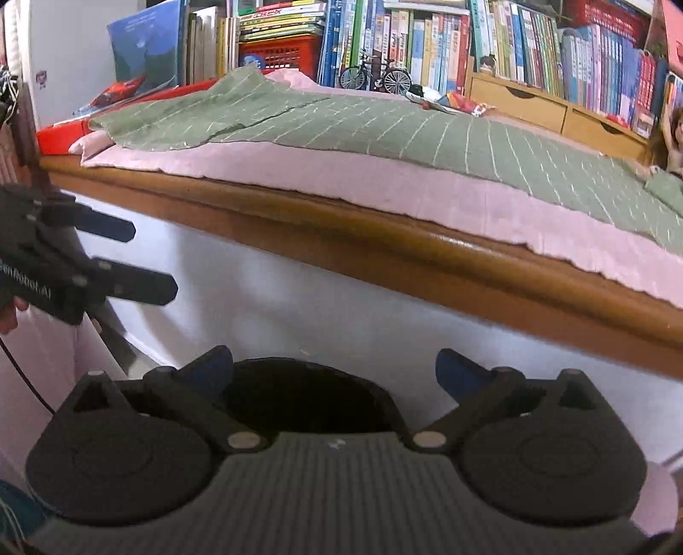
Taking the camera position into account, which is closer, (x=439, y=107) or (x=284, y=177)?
(x=284, y=177)

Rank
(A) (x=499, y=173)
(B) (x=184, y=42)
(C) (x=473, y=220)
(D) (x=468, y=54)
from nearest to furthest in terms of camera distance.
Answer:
(C) (x=473, y=220), (A) (x=499, y=173), (B) (x=184, y=42), (D) (x=468, y=54)

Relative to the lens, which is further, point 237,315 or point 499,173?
point 237,315

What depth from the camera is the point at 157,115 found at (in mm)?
356

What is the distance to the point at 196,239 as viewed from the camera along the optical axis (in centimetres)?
31.3

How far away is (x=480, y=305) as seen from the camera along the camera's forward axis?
7.74 inches

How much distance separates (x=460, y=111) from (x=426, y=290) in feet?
1.599

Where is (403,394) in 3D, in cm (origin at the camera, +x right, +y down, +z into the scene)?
(7.3, 13.8, 33.5)

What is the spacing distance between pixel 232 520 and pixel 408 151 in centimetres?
28.6

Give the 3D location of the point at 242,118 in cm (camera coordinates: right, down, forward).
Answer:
(-12.2, -19.6, 35.8)

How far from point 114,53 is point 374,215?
0.743m

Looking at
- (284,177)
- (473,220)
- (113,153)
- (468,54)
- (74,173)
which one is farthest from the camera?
(468,54)

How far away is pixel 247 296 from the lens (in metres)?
0.339

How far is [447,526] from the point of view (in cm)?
3.3

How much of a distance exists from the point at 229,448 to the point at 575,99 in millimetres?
824

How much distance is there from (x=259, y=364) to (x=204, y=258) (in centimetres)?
15.3

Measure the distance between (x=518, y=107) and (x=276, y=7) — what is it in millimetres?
639

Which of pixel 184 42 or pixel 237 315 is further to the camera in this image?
pixel 184 42

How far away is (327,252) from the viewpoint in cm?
22.0

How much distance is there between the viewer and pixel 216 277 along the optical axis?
341 mm

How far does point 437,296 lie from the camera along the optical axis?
0.677 feet

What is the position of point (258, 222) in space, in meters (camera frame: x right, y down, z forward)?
(-0.059, -0.037, 0.229)

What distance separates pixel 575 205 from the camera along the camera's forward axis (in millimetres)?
211
